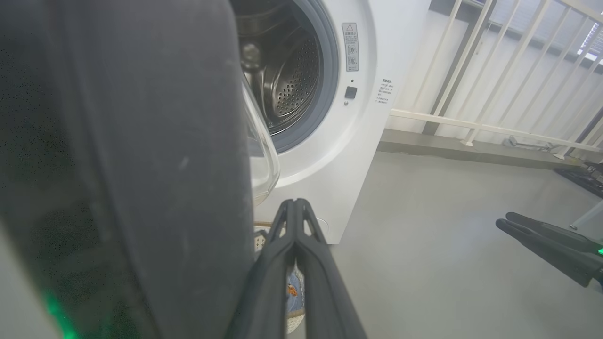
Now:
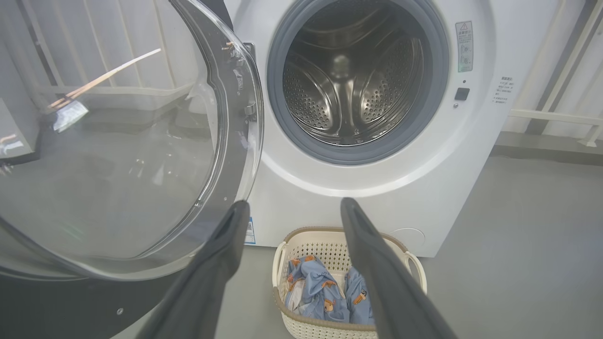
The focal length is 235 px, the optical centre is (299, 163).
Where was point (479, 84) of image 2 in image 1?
[365, 85]
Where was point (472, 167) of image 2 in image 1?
[362, 161]
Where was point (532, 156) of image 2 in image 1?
[426, 152]
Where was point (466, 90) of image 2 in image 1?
[354, 89]
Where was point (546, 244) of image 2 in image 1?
[430, 226]
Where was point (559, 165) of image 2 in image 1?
[445, 161]
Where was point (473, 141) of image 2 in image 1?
[362, 137]
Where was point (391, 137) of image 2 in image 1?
[291, 131]
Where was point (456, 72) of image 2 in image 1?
[345, 71]
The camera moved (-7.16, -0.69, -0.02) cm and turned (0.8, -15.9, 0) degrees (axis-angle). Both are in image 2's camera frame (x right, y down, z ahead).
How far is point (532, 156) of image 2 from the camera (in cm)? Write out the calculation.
In image 1: (426, 152)
Lens distortion: too large to triangulate
Depth ≈ 123.4 cm
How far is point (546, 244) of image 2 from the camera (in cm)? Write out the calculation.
In image 1: (430, 226)
Lens distortion: too large to triangulate
Depth ≈ 70.2 cm
